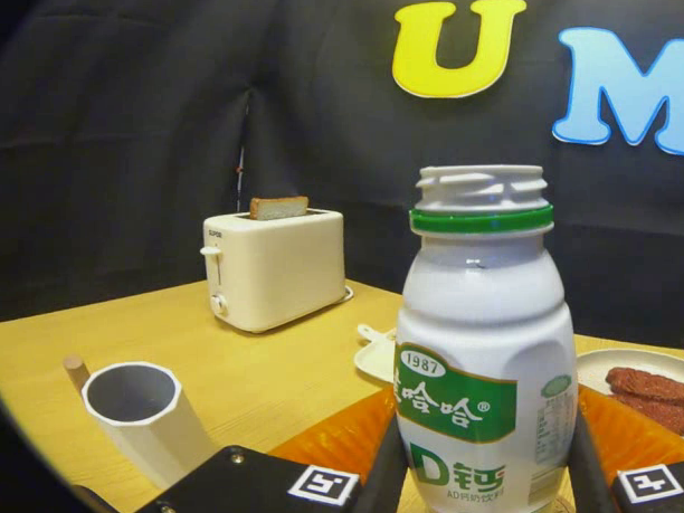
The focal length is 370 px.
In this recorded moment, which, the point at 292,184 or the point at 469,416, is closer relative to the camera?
the point at 469,416

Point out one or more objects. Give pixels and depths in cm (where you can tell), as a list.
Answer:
- wooden table (259, 374): 39.7 cm
- white cup (142, 414)
- orange mat (338, 439): 10.6 cm
- toaster (274, 266): 51.8 cm

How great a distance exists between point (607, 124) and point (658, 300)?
0.400 metres

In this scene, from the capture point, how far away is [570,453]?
3.48 inches

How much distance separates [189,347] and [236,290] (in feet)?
0.376

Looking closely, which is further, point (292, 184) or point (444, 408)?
point (292, 184)

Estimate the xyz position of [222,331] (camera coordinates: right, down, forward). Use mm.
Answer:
(-183, 120, 513)

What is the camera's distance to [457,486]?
92 millimetres

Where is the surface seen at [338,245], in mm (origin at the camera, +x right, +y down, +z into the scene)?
(-7, -21, 623)

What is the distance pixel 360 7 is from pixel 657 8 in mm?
783

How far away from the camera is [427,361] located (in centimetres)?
8.8

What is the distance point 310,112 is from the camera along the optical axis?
0.951 m

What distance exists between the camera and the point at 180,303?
623mm

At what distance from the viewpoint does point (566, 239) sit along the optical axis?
1.895 feet

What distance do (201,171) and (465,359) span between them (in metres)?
1.163

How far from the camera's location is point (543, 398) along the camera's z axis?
0.258 feet

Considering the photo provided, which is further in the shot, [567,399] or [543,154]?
[543,154]

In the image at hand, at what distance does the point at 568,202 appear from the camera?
1.854ft
